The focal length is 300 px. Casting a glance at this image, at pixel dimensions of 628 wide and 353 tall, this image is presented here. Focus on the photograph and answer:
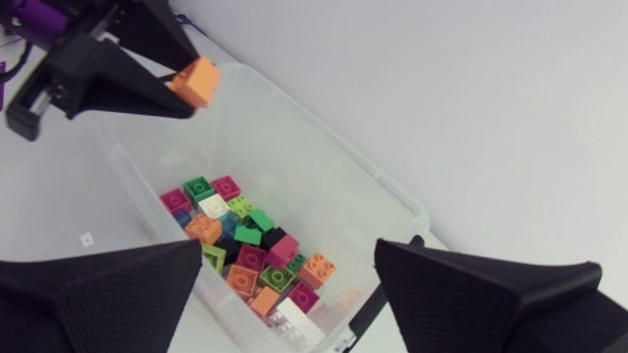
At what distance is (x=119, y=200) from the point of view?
1.144 ft

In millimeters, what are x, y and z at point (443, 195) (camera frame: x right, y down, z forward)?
(224, 33, 492)

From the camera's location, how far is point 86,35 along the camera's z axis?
115 mm

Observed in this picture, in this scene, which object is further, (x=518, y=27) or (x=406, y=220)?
(x=518, y=27)

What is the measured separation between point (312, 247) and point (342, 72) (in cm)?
33.5

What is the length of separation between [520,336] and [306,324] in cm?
29.8

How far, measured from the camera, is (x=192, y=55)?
0.181 metres

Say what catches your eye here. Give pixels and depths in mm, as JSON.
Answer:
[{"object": "orange brick", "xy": [195, 80], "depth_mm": 170}, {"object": "bricks", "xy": [251, 257], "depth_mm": 344}]

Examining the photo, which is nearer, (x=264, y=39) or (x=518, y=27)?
(x=518, y=27)

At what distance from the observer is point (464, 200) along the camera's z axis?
468mm

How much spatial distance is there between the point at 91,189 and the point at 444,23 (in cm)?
56.6

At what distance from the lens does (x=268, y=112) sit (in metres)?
0.327

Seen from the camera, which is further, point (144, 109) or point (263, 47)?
point (263, 47)

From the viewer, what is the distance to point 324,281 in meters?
0.332

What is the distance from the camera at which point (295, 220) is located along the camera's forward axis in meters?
0.356

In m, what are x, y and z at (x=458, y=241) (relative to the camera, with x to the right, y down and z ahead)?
(0.263, 0.119, 0.500)

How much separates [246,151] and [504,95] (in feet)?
1.217

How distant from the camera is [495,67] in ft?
1.182
